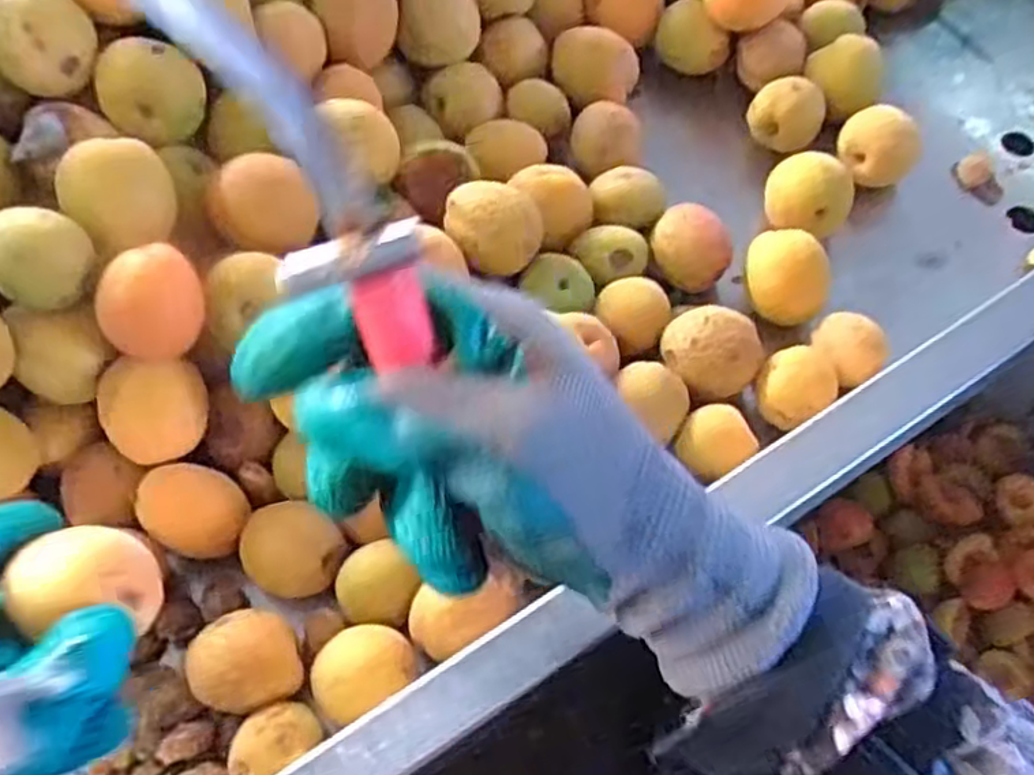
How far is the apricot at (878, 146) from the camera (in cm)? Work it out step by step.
Opposite edges: (879, 103), (879, 190)
Actual size ~ 4.6 cm
Apparent size = 190 - 103 = 87 px
Focal length ~ 920 px
Depth = focal length * actual size / apparent size = 920 * 4.6 / 87 = 48.6 cm
